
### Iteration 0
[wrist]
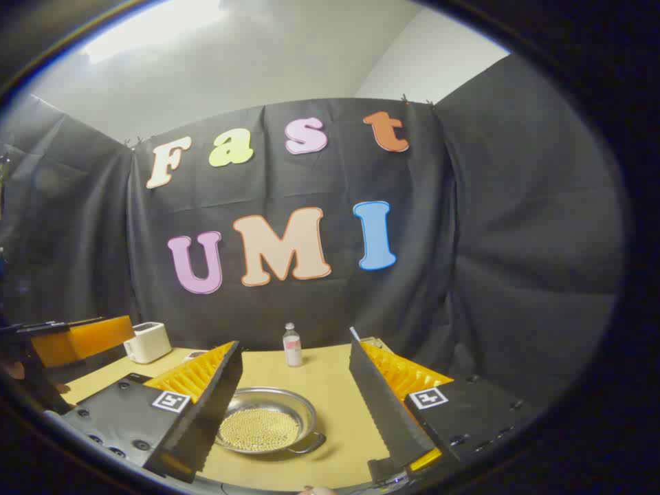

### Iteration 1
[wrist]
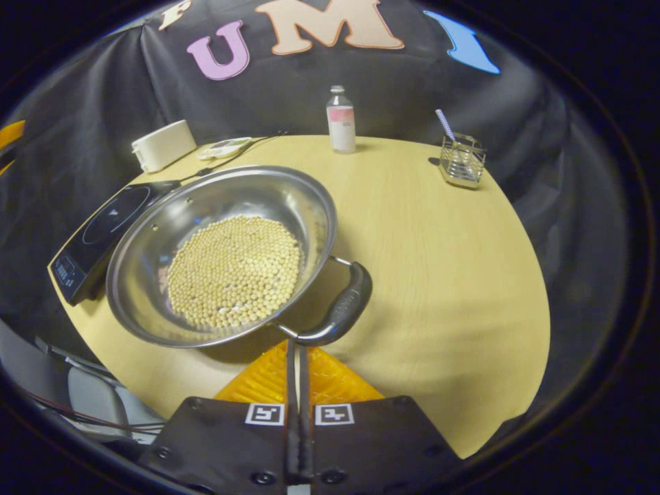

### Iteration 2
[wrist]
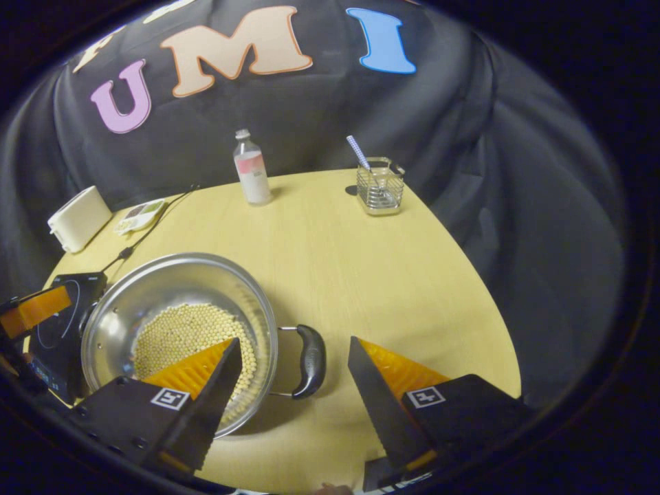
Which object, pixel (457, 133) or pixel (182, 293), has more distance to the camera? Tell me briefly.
Pixel (457, 133) is the farther one.
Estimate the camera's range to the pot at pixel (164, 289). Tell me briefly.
Approximately 251 mm.
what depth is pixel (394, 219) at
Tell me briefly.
About 435 mm.
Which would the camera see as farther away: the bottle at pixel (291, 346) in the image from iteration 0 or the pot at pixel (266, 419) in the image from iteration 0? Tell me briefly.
The bottle sits farther back.
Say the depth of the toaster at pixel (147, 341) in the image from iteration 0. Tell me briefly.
Depth: 566 mm.
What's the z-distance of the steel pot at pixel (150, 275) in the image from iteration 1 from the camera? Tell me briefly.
Close to 214 mm.
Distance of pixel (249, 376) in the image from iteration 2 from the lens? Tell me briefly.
Roughly 194 mm from the viewpoint.
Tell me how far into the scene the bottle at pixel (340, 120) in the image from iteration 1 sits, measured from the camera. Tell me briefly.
Estimated at 423 mm.
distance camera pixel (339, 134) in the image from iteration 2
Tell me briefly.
559 mm from the camera.
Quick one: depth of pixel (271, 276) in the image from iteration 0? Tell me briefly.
Estimated at 897 mm.
